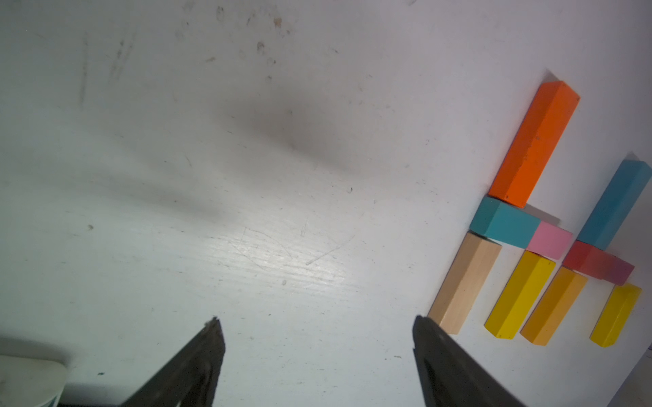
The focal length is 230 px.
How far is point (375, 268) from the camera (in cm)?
17.8
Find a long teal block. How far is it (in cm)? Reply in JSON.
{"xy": [501, 222], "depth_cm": 18.5}
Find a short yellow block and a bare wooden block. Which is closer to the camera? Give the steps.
Short yellow block: pixel (526, 283), depth ≈ 22.4 cm
Bare wooden block: pixel (476, 256), depth ≈ 19.0 cm
Compare the depths: 19.0 < 22.4
Answer: bare wooden block
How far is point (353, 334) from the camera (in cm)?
19.1
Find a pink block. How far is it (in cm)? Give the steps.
Location: (551, 239)
Edge pixels: (544, 256), (556, 226)
Span in the image = √((556 − 544)² + (256 − 226)²) = 32 px
True span ≈ 2.9 cm
Distance = focal length × true span / span in the image = 230 × 2.9 / 32 = 20.8 cm
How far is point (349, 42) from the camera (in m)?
0.13
